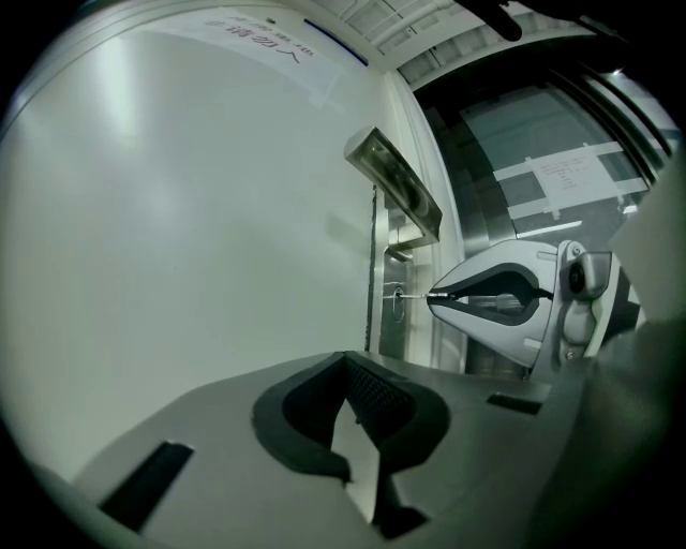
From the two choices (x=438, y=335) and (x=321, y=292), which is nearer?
(x=321, y=292)

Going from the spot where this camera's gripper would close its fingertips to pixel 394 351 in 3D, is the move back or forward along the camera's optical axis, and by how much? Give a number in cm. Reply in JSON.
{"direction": "forward", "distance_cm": 4.6}

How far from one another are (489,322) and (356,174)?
0.194m

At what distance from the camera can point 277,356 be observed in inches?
3.70

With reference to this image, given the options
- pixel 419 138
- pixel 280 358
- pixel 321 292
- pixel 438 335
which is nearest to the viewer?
pixel 280 358

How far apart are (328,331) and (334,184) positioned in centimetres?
13.5

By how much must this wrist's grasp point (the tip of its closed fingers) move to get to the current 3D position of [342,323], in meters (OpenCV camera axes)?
(-0.010, -0.012, 0.022)

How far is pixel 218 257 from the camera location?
0.080 m

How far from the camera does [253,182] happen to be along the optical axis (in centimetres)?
9.6

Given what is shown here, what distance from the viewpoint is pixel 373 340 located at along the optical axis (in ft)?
0.469

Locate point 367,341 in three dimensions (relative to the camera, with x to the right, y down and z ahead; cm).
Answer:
(2.1, 6.4, 14.4)

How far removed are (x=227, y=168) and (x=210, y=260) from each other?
64 mm

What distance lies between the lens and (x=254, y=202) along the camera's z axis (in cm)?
9.7

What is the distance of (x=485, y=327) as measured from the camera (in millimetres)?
97

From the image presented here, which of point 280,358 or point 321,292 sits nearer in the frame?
point 280,358

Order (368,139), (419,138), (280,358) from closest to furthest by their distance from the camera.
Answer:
(368,139), (280,358), (419,138)

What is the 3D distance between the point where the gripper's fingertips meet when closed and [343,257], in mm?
75

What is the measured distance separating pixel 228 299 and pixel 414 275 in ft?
0.627

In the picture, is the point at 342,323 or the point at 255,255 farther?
the point at 342,323

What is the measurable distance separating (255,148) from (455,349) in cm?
33.1

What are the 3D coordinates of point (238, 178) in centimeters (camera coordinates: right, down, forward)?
(-7.2, -6.5, 8.9)

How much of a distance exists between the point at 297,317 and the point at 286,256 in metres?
0.043

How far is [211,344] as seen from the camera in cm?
7.1

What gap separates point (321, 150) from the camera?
0.459 ft

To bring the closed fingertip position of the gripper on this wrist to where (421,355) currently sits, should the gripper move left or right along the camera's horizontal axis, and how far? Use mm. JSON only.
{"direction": "right", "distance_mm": 87}

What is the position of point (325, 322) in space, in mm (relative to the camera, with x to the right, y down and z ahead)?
(-15, 38, 121)

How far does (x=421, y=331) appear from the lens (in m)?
0.184
